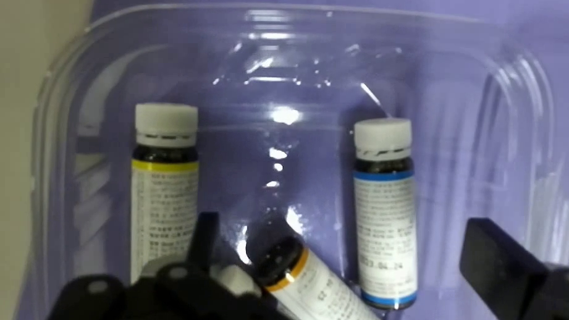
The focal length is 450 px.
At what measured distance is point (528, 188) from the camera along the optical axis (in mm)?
234

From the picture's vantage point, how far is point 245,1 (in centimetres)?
18.1

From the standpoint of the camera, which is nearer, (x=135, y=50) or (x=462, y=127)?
(x=135, y=50)

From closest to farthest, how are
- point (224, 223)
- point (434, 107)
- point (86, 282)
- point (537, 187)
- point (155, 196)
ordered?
point (86, 282)
point (155, 196)
point (224, 223)
point (434, 107)
point (537, 187)

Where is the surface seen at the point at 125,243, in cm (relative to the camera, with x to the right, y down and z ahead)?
(-6.5, 3.4, 17.9)

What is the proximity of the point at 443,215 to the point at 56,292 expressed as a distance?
0.176 metres

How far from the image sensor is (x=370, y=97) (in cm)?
20.2

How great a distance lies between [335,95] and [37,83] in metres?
0.118

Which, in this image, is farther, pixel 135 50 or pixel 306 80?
pixel 306 80

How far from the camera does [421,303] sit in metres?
0.224

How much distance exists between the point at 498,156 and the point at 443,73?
0.052 meters

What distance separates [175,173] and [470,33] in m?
0.146

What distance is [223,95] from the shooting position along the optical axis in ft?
0.600

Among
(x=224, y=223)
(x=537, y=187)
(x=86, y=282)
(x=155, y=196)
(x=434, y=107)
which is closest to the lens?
(x=86, y=282)

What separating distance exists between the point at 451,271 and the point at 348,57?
118 mm

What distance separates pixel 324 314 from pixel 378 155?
68 millimetres

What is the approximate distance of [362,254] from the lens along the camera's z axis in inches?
7.67

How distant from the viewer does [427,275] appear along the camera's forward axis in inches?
8.80

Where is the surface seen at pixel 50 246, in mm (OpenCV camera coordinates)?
(-92, 34, 172)

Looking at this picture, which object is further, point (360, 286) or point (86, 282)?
point (360, 286)

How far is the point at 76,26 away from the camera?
0.165m

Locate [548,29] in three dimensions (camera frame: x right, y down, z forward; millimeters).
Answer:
(124, -61, 224)

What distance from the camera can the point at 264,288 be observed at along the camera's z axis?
0.182 meters
